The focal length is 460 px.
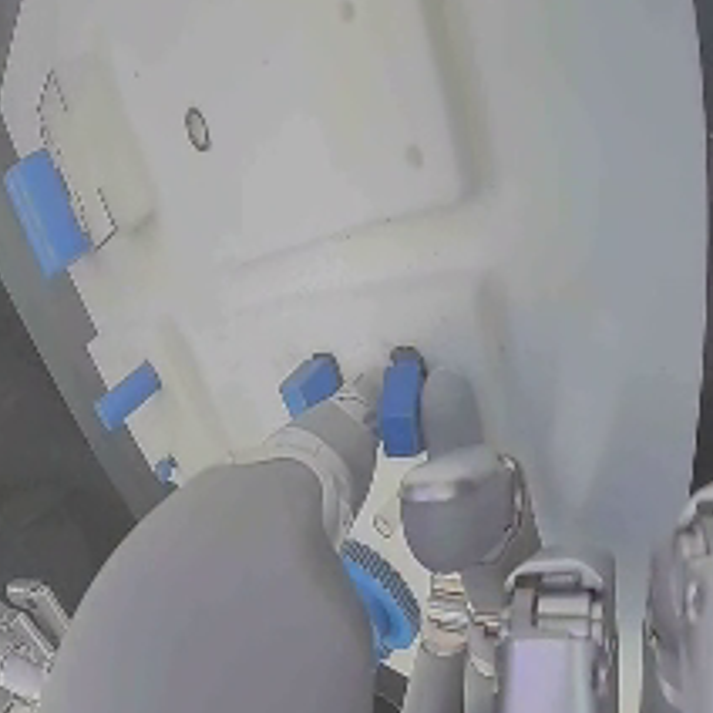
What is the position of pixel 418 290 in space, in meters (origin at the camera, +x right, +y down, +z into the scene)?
(0.017, -0.014, 0.124)

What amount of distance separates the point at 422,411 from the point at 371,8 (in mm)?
82

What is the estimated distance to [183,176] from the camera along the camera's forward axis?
17.3 cm

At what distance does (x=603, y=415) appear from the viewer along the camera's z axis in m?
0.107

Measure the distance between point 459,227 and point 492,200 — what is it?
0.011 meters

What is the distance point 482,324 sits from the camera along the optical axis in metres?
0.116

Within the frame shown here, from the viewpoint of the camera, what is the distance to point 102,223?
0.671 feet

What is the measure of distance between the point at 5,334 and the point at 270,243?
108.4 centimetres

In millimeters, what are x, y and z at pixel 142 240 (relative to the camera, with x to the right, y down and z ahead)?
(-111, -53, 230)

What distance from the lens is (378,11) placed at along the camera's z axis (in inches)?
3.86

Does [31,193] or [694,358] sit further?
[31,193]

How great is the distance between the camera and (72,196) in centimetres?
24.8

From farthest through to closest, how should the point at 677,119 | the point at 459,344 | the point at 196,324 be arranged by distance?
the point at 196,324
the point at 459,344
the point at 677,119

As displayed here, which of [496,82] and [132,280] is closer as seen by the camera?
[496,82]

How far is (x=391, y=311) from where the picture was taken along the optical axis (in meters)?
0.131

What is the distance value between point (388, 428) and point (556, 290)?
0.052 m

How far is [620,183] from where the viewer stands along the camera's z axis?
0.086m

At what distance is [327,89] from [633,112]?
0.071 meters

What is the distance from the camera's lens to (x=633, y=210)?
3.38 inches

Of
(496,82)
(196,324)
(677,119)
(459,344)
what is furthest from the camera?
(196,324)

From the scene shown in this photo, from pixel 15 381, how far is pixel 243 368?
100.9 centimetres

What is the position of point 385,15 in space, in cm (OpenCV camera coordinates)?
(0.5, -6.3, 9.7)

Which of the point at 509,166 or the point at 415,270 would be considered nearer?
the point at 509,166
